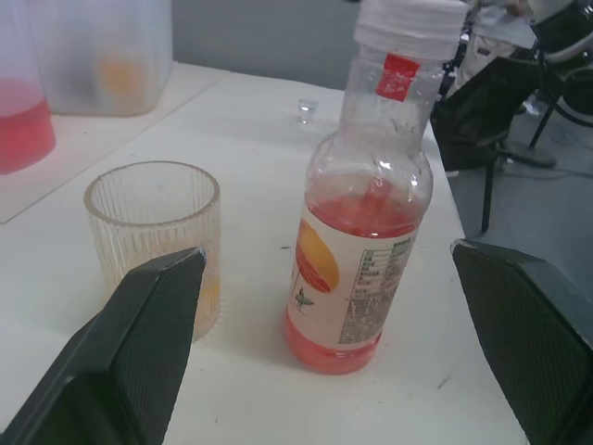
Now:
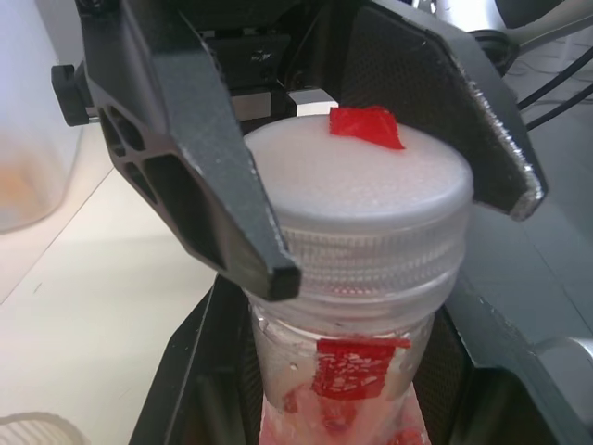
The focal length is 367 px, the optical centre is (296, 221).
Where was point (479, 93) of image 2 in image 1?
out of view
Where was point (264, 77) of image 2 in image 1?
out of view
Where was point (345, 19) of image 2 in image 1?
out of view
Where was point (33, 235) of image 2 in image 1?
[131, 126]
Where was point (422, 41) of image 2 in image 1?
out of view
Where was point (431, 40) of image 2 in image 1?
out of view
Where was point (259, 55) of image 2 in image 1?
out of view
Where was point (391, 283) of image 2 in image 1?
[439, 43]
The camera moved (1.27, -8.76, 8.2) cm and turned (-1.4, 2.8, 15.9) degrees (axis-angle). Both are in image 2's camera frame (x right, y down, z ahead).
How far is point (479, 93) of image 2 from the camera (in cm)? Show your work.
In image 1: out of view, so can't triangulate
Depth by eye ≈ 5.8 cm
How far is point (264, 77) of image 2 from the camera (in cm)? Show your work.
In image 1: out of view, so can't triangulate
Depth by eye ≈ 9.8 cm
